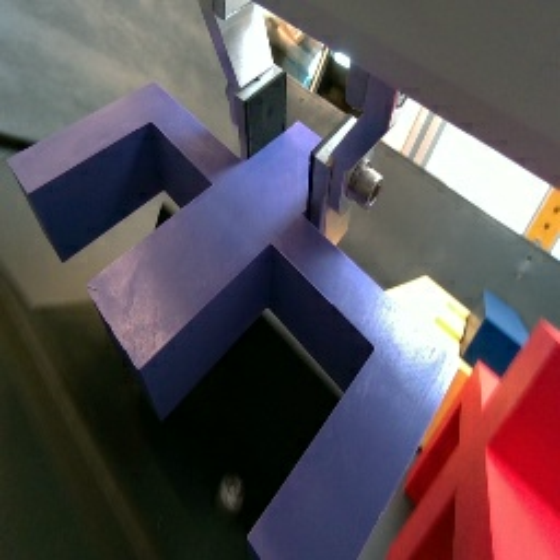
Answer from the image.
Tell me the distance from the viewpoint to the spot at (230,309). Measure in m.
about 0.157 m
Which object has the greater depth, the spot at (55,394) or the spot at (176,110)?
the spot at (176,110)
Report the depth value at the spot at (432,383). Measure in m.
about 0.130 m
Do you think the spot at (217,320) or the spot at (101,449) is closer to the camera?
the spot at (101,449)
